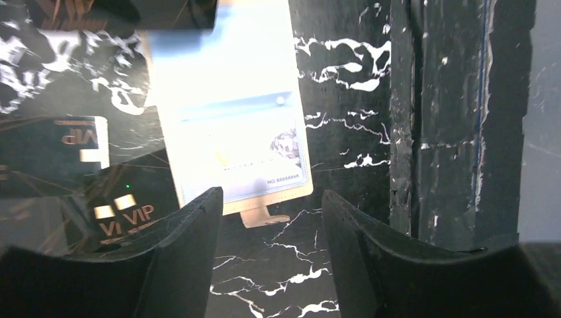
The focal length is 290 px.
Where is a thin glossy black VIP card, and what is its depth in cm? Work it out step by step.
Pixel: (53, 147)
Opposite edges: (53, 117), (54, 196)
Size in pixels = √((54 - 53)² + (196 - 117)²) = 79 px
True size ≈ 5.2 cm
Distance from the camera = focal length × true size / size in pixels = 290 × 5.2 / 79 = 19.1 cm
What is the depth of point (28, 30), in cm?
17.6
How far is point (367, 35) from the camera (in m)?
0.23
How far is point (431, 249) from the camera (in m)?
0.07
